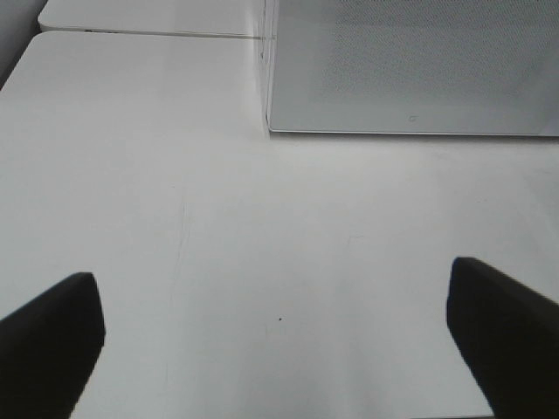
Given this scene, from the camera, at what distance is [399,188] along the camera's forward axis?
0.444 meters

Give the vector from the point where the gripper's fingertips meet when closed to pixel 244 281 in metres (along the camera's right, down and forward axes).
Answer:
(-0.029, 0.047, 0.253)

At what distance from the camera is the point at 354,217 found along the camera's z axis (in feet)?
1.379

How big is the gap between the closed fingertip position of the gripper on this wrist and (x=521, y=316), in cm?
5.9

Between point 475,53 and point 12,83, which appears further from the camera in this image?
point 12,83

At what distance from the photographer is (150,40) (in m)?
0.626

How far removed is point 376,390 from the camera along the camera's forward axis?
1.045ft

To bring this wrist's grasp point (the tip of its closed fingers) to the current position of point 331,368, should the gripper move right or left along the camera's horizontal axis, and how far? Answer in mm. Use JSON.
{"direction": "right", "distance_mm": 41}

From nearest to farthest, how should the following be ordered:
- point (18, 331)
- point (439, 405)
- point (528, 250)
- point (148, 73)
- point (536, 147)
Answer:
point (18, 331) → point (439, 405) → point (528, 250) → point (536, 147) → point (148, 73)

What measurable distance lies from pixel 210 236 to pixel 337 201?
131 mm

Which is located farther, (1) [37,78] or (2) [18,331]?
(1) [37,78]

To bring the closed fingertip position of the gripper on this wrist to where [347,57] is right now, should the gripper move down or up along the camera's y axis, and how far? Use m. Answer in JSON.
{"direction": "up", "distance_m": 0.154}

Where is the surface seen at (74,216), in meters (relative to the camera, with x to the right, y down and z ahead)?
(-0.194, 0.025, 0.414)

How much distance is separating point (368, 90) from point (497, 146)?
176 mm

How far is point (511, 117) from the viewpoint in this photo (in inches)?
18.26

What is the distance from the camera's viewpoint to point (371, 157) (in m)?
0.474

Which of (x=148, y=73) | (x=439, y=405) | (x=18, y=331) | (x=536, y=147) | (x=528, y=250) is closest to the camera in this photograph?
(x=18, y=331)

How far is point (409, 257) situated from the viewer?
391mm

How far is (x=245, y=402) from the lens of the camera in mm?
311

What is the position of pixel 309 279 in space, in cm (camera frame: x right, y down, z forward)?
(2.8, 7.8, 37.6)

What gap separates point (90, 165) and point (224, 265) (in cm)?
19.4

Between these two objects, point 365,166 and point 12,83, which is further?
point 12,83

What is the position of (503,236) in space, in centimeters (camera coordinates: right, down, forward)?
(21.1, 4.4, 40.7)

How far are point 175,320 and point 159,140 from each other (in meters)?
0.218

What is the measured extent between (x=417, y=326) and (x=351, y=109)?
220 millimetres

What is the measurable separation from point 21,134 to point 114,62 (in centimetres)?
16.4

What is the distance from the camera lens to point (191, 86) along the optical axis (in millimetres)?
556
